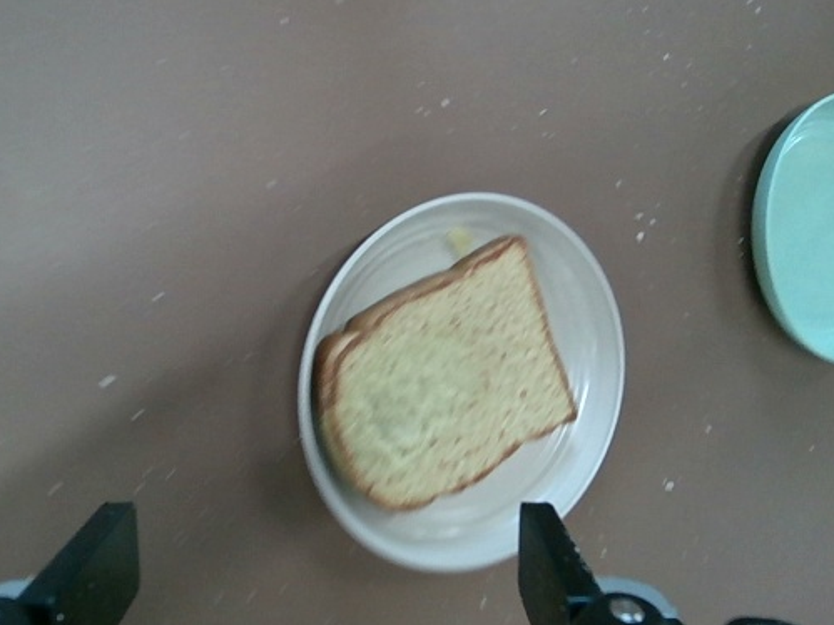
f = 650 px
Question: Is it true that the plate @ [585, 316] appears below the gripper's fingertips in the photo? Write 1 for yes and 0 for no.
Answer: 0.

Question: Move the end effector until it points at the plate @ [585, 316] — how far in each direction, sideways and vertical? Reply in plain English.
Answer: Slide 13.6 centimetres right and 1.7 centimetres up.

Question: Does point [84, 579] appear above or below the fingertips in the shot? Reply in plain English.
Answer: In the shot, point [84, 579] is below the fingertips.

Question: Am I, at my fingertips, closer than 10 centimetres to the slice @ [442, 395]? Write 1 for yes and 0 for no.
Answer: 0

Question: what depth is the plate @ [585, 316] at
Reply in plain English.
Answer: About 38.0 centimetres.

